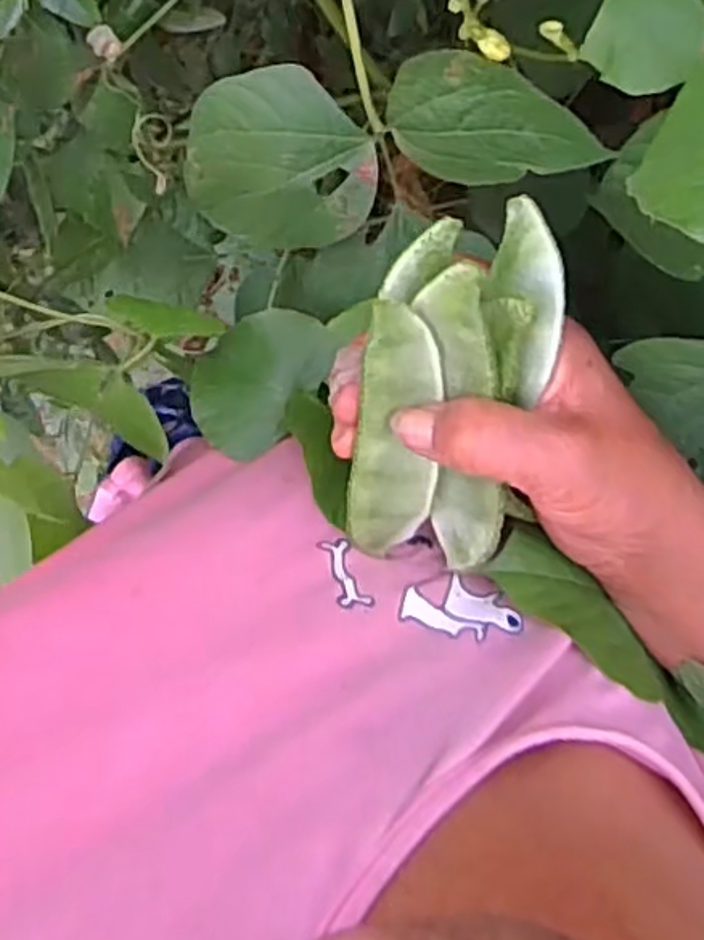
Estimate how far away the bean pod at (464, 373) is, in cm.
30.7
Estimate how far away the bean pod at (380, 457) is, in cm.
31.6
